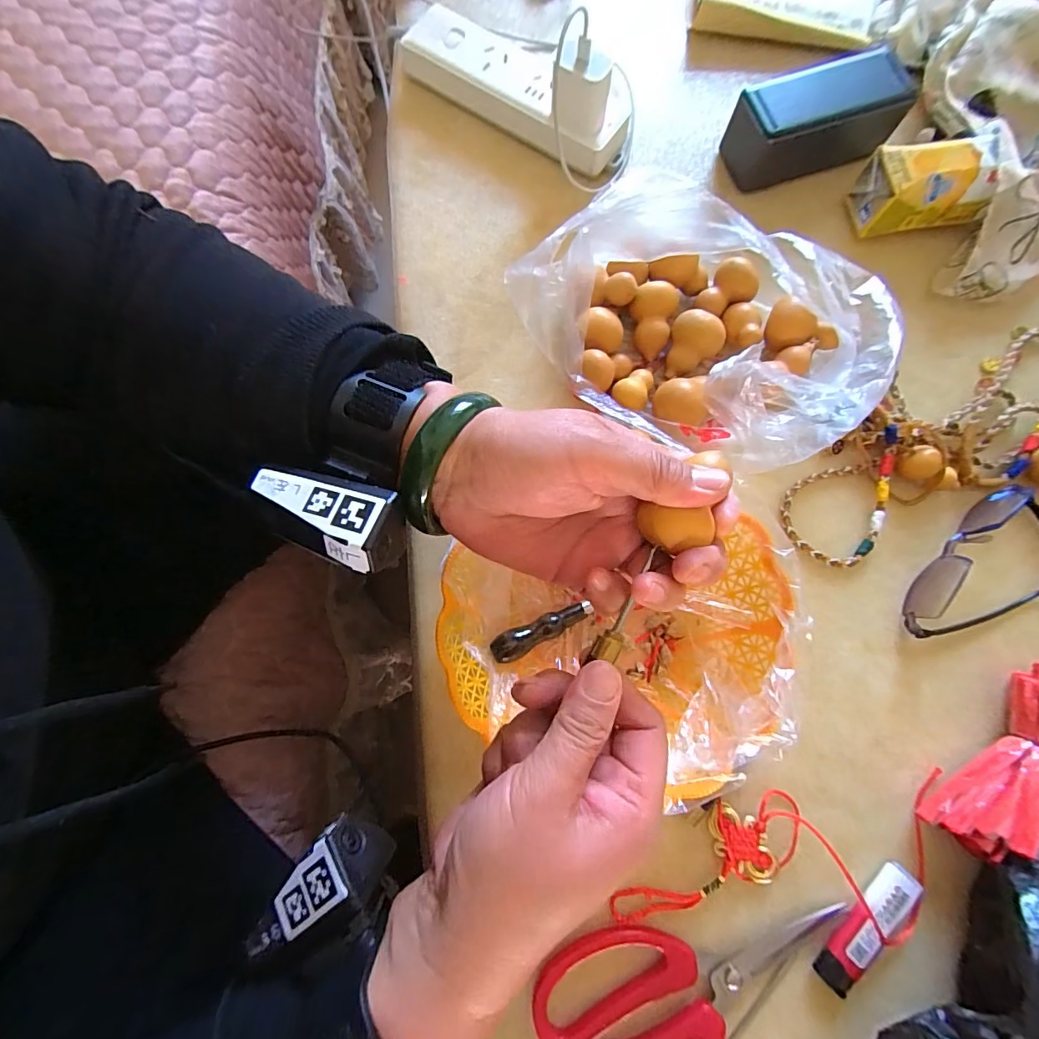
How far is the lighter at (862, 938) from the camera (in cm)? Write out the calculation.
Edges: (911, 873), (827, 986)
Actual size ≈ 8.4 cm
Size in the image = sqrt((911 - 827)^2 + (986 - 873)^2) = 141 px
Focal length ≈ 490 px
Depth = focal length * actual size / size in the image = 490 * 8.4 / 141 = 29.2 cm
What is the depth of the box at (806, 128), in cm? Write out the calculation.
Edges: (719, 147), (918, 87)
Actual size ≈ 16.6 cm
Size in the image = sqrt((918 - 719)^2 + (147 - 87)^2) = 208 px
Depth = focal length * actual size / size in the image = 490 * 16.6 / 208 = 39.1 cm
